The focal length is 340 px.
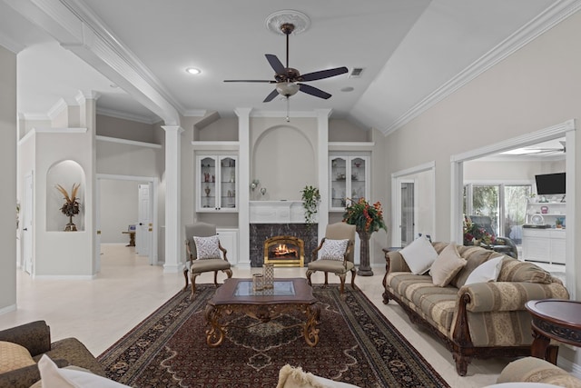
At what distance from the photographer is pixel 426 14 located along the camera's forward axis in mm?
3594

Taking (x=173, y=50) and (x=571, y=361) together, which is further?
(x=173, y=50)

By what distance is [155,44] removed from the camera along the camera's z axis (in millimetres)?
4211

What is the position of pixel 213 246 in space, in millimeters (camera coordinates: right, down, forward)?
(-1233, 847, 5480)

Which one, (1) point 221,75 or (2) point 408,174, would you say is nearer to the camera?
(1) point 221,75

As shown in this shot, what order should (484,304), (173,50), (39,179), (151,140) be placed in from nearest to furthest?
1. (484,304)
2. (173,50)
3. (39,179)
4. (151,140)

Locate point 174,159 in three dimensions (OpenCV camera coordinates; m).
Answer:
(-2.33, -0.70, 6.88)

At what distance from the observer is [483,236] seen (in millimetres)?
6289

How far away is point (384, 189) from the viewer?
741cm

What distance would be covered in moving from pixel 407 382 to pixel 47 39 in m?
5.49

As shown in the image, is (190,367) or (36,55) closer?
(190,367)

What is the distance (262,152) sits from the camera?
7.56 metres

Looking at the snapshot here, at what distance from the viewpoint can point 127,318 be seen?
405 centimetres

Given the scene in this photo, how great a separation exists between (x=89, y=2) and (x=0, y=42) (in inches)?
71.9

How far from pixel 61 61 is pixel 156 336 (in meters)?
4.20

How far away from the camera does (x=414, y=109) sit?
18.5 feet

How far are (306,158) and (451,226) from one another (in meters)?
3.77

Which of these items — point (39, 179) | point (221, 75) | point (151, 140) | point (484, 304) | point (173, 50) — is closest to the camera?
point (484, 304)

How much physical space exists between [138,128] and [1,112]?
3550mm

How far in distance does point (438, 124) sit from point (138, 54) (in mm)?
4249

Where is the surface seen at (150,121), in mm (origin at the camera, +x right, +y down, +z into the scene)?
(-3256, -1686, 7914)

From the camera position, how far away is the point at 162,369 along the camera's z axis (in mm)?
2785

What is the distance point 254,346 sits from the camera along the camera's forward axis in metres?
3.20
